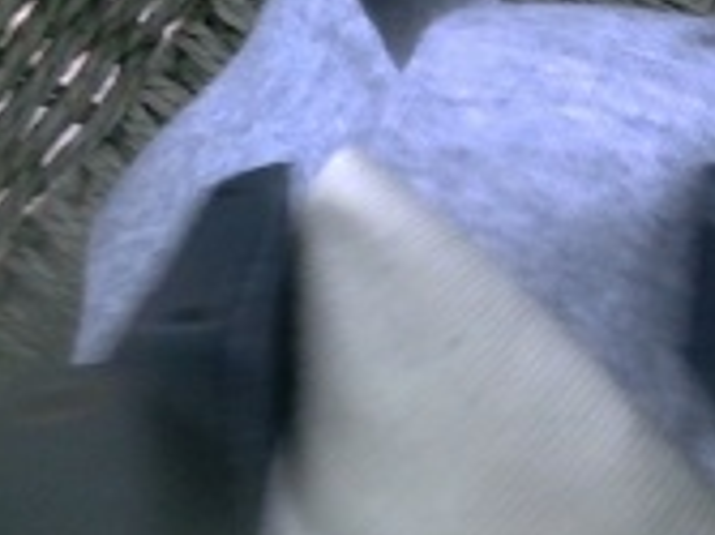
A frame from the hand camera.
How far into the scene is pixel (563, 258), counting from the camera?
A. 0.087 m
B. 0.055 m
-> A. 0.087 m
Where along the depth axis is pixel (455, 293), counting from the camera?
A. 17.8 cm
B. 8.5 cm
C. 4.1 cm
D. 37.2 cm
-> B. 8.5 cm
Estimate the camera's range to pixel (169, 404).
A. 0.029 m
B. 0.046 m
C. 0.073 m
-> C. 0.073 m
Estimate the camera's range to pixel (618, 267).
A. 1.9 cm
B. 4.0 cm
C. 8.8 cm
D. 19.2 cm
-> C. 8.8 cm
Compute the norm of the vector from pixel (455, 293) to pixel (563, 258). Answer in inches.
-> 0.4 in.
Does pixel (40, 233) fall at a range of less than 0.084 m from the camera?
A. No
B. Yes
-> A. No
